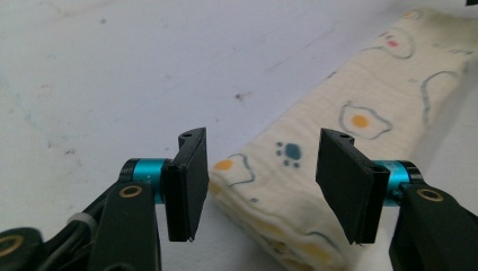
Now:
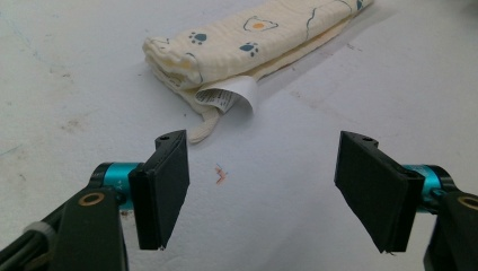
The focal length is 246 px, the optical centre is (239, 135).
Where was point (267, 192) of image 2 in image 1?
out of view
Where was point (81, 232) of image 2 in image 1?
on the gripper
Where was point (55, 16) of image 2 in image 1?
[52, 56]
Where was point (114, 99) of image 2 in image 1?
hidden
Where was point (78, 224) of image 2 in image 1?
on the gripper
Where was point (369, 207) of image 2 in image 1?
on the gripper
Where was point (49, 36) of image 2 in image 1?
[45, 88]
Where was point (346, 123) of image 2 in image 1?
hidden
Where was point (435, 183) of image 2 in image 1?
on the gripper
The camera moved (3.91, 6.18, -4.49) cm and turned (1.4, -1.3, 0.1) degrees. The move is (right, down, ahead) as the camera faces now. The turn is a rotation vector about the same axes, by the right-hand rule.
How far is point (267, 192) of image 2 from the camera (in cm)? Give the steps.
In image 1: out of view, so can't triangulate
Depth by eye ≈ 14.6 cm
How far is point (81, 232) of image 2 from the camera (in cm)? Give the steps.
In image 1: it moves with the camera, so can't triangulate
Depth by eye ≈ 5.3 cm
